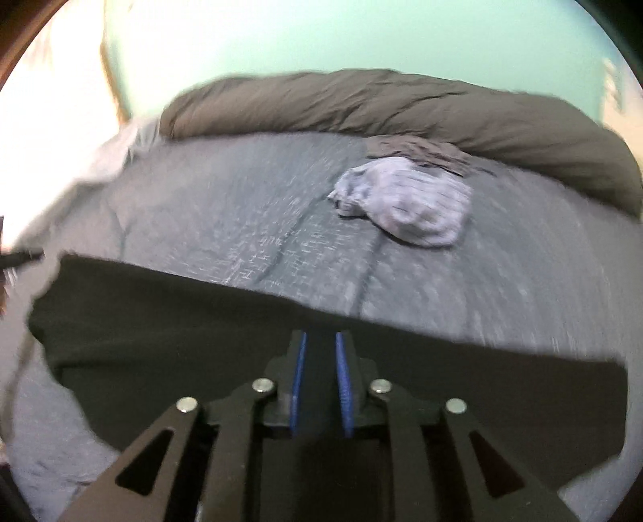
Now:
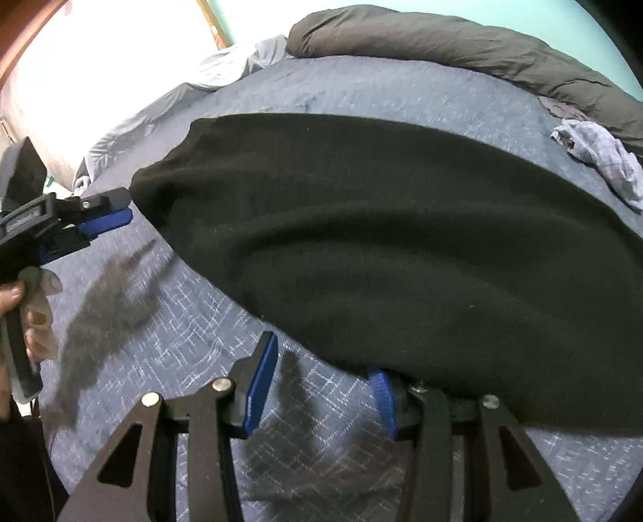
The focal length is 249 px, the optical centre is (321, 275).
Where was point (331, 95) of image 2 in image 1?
[149, 212]
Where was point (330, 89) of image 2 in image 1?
[154, 201]
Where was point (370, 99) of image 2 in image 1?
[167, 216]
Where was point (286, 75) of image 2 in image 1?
[148, 172]
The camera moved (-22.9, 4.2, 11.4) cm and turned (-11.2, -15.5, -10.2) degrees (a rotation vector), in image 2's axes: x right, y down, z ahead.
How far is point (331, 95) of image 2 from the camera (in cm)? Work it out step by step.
Match in image 1: (149, 212)
Lens distortion: too large to triangulate
Estimated depth ≈ 35.7 cm
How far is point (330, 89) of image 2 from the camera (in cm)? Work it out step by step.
Match in image 1: (154, 201)
Lens distortion: too large to triangulate
Estimated depth ≈ 38.5 cm
